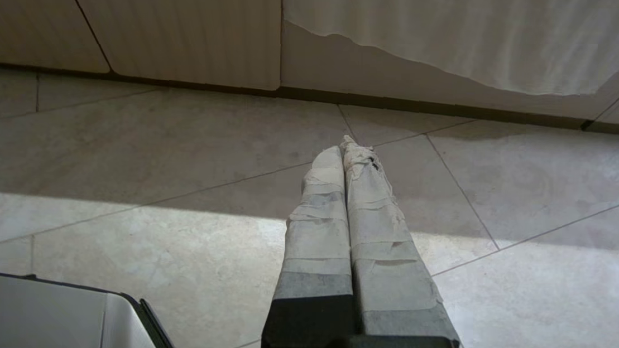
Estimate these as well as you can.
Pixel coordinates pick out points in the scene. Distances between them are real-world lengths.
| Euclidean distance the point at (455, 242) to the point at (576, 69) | 49.0 centimetres |
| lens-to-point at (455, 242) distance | 80.6 centimetres |
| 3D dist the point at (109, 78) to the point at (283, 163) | 54.8 centimetres |
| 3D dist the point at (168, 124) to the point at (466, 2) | 73.8 centimetres |
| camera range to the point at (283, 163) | 88.2 centimetres |
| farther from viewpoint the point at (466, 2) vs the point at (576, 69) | The point at (576, 69) |
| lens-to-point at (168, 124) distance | 92.0 centimetres |
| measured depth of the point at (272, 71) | 88.4 centimetres |
